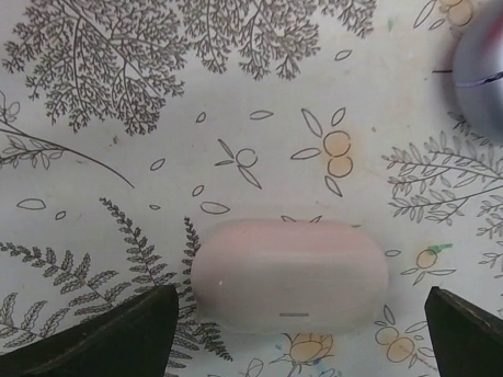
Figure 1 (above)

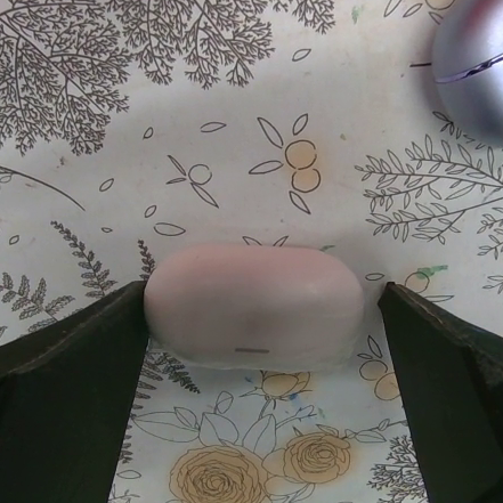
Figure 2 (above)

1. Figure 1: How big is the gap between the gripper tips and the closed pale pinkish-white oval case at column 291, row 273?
1.3 cm.
